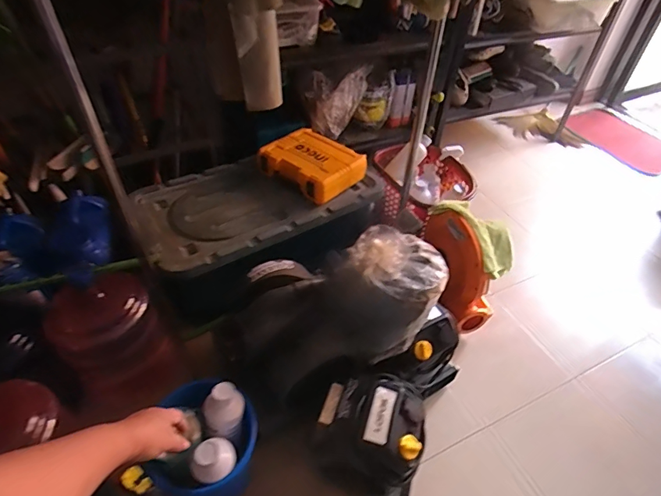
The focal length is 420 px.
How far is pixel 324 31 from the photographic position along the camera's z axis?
1.577 metres

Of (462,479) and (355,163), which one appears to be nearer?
(462,479)

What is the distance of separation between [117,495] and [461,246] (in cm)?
111.9

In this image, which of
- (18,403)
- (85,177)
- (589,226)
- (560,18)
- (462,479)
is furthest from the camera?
(589,226)

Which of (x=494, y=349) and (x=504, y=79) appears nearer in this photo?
(x=494, y=349)

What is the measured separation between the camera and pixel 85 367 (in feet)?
3.628

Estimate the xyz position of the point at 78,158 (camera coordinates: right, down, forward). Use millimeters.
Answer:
(-815, -289, 1370)

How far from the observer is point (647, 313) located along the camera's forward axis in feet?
6.677

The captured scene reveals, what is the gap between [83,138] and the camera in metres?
1.355

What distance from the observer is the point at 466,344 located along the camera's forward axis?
154.2 centimetres

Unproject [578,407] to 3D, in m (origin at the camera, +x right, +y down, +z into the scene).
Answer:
(0.813, 0.523, 1.389)

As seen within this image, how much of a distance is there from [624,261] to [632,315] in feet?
0.993

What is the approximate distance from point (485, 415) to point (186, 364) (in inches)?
39.52

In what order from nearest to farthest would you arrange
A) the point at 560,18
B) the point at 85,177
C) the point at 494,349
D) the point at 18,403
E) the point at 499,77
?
the point at 18,403 → the point at 85,177 → the point at 494,349 → the point at 560,18 → the point at 499,77

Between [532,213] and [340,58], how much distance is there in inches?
61.96

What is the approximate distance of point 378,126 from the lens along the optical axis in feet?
6.522

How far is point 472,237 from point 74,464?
1.194 metres

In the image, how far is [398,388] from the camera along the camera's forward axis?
3.458ft

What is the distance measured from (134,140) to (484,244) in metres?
1.238

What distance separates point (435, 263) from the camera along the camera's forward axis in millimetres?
1137

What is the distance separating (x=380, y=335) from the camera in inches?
42.49

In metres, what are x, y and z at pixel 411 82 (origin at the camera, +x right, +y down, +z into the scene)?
(0.360, -0.734, 1.881)
